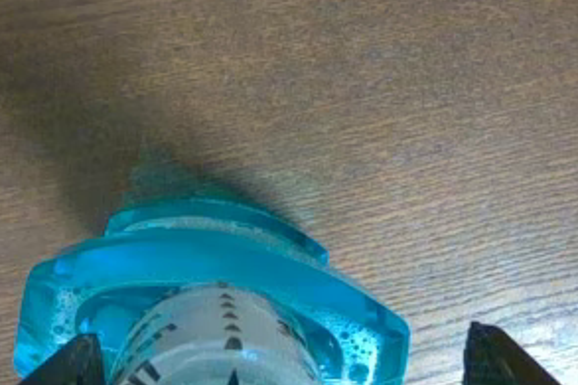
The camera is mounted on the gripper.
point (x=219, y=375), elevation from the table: 17.4cm
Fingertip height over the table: 15.5cm
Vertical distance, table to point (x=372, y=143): 0.0cm
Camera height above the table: 25.0cm
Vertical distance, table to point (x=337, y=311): 13.2cm
